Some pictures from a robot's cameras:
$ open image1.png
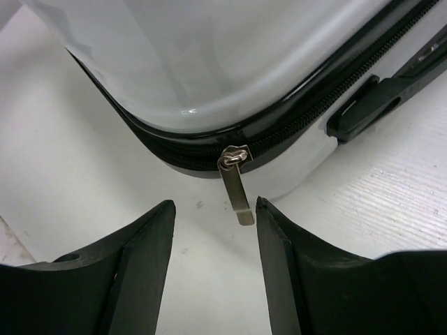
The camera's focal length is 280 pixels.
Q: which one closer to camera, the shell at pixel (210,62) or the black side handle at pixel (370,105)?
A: Should be the shell.
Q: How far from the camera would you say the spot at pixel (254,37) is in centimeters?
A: It's 11.0 centimeters away.
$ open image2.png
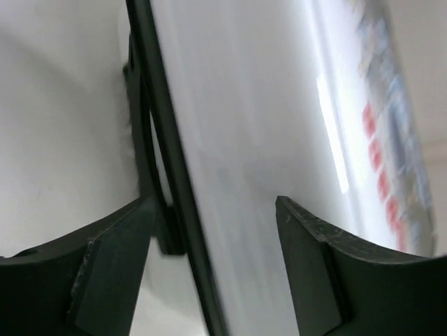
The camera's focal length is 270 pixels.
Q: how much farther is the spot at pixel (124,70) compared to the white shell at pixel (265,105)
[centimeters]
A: Just about 15.9 centimeters.
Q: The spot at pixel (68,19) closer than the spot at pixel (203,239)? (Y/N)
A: N
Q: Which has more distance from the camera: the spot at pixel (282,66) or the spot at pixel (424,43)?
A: The spot at pixel (424,43) is the more distant one.
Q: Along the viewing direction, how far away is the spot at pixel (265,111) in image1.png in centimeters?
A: I'd estimate 13.4 centimeters.
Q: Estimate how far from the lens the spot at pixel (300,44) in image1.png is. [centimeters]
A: 11.8 centimeters or so.
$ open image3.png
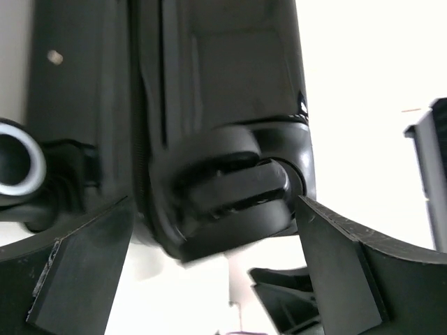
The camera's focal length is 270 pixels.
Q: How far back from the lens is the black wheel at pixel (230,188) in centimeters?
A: Approximately 16.5 centimeters.
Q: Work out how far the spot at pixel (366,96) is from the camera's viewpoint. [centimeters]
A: It's 85.8 centimeters away.
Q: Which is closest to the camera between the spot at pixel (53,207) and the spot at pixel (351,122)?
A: That's the spot at pixel (53,207).
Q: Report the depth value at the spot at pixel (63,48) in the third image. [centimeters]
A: The camera is 23.0 centimeters from the spot at pixel (63,48) in the third image.
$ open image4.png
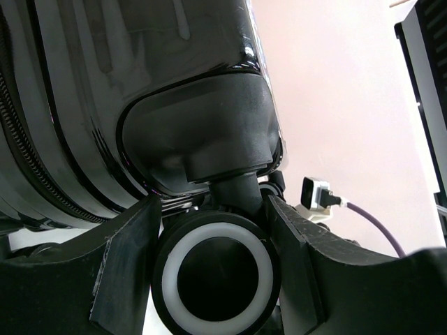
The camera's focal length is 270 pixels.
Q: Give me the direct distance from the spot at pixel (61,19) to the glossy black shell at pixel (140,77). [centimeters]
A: Approximately 5.9 centimeters.
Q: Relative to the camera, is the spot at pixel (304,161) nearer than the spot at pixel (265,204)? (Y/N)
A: N
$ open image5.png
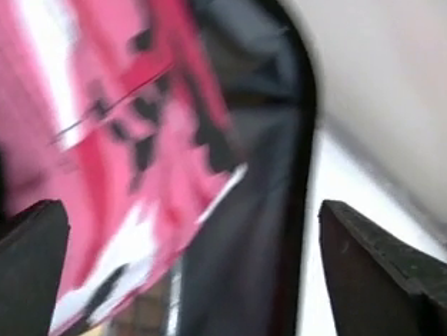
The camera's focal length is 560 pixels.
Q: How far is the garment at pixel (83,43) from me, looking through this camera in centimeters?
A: The camera is 28.3 centimeters from the garment at pixel (83,43).
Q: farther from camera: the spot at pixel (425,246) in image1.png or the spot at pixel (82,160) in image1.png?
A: The spot at pixel (82,160) in image1.png, by depth.
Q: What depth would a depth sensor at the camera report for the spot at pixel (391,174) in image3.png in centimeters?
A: I'd say 82.2 centimeters.
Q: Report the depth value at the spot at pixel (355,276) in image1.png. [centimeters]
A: I'd estimate 4.2 centimeters.
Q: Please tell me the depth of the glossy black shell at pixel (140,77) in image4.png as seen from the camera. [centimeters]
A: Somewhere near 12.5 centimeters.
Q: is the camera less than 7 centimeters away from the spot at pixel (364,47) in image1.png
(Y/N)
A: N
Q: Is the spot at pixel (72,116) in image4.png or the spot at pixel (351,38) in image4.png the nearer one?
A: the spot at pixel (72,116) in image4.png
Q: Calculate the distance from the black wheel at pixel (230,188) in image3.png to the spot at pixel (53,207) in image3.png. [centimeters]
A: Somewhere around 13.6 centimeters.
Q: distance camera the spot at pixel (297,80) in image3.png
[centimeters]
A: Around 18.1 centimeters.
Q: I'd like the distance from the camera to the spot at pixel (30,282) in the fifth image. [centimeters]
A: I'd say 12.3 centimeters.
